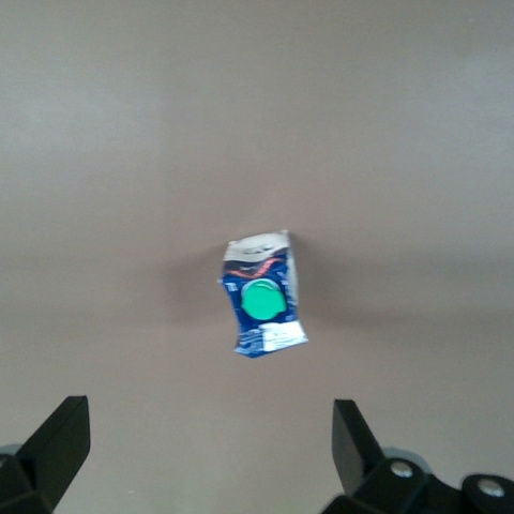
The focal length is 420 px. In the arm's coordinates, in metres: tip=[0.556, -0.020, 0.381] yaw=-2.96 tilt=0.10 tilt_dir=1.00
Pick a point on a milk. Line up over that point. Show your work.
Milk: pixel (263, 295)
Where the gripper would land: (243, 285)
Offset right in the picture ≈ 0.017 m
Offset up in the picture ≈ -0.006 m
Picture right, in the arm's axes = (cos(yaw), sin(yaw)) = (cos(-2.96), sin(-2.96)) = (-0.984, -0.181)
Picture up, in the arm's axes = (-sin(yaw), cos(yaw)) = (0.181, -0.984)
Move = offset right × picture right + offset up × picture up = 0.017 × (-0.984, -0.181) + (-0.006) × (0.181, -0.984) = (-0.018, 0.003) m
Target = tip + move = (0.556, -0.020) + (-0.018, 0.003) = (0.538, -0.017) m
Distance to move = √((-0.018)² + 0.003²) = 0.018 m
Lined up before moving (within 0.02 m)? 0.018 < 0.02, so yes
